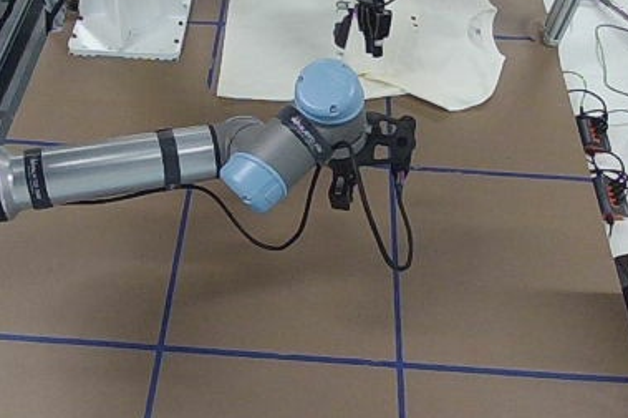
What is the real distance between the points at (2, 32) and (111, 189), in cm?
207.1
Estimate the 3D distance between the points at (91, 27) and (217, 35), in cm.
29.9
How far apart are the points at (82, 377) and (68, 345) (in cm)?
6.0
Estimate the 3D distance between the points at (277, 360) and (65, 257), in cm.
43.3
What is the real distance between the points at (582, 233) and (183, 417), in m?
0.794
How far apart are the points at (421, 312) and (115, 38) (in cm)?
91.2
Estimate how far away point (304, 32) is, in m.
1.465
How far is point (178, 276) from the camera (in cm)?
109.8
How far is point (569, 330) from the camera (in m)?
1.043
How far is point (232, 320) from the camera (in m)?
1.055
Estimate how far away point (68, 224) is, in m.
1.164
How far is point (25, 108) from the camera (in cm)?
132.1
